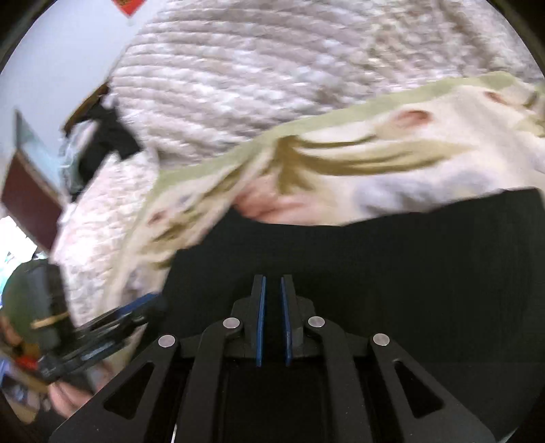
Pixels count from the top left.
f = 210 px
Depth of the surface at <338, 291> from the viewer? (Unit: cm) About 12.8cm
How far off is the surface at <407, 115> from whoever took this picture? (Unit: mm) About 212mm
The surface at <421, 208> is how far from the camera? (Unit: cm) About 14.1cm
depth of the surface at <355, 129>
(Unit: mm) About 261mm
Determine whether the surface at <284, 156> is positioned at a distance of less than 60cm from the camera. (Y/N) Y
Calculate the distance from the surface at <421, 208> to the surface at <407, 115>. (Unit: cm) About 16.7cm
